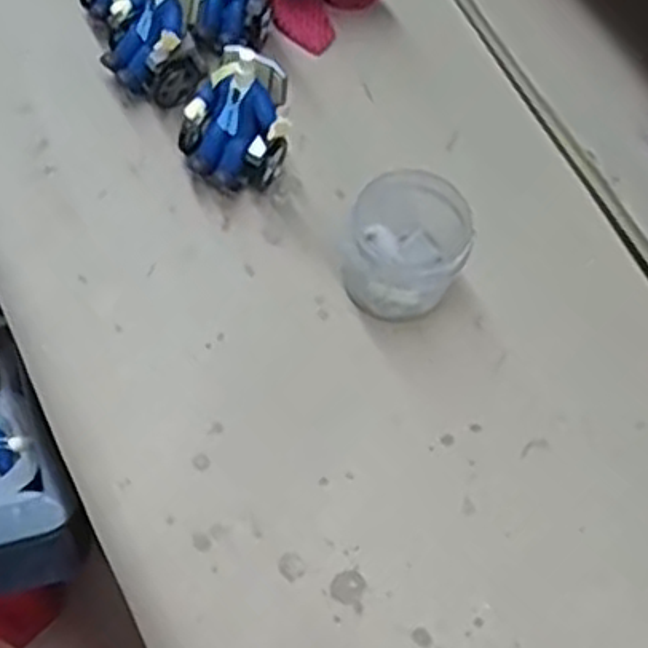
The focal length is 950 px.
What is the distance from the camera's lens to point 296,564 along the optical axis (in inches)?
14.77

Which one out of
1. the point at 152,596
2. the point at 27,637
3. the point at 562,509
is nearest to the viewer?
the point at 152,596

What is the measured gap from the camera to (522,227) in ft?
1.539

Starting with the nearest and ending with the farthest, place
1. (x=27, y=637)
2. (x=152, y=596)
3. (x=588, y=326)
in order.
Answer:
(x=152, y=596), (x=588, y=326), (x=27, y=637)

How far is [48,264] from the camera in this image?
17.18 inches

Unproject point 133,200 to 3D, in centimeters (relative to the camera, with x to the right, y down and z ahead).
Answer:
(-9.3, -6.0, 45.9)

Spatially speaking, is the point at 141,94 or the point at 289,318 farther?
the point at 141,94

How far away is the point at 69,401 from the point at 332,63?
23.9 cm

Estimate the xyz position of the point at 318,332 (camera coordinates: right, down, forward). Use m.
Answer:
(-0.003, 0.004, 0.431)

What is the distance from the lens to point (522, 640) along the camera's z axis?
14.62 inches

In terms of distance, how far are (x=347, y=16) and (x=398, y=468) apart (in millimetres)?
265

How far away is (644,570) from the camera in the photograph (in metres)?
0.392

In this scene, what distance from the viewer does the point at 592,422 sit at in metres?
0.426

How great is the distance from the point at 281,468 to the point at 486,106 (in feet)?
0.739

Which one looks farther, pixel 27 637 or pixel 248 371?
pixel 27 637

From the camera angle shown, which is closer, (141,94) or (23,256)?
(23,256)

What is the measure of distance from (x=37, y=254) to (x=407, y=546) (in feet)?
0.709

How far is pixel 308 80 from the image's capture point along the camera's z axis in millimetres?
514

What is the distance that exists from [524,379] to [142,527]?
182 millimetres

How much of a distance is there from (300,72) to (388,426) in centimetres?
21.2

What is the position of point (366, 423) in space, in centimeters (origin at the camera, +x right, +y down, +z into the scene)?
(1.8, 4.4, 41.2)

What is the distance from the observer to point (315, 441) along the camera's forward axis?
1.331ft

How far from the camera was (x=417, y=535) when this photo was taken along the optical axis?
0.389 meters
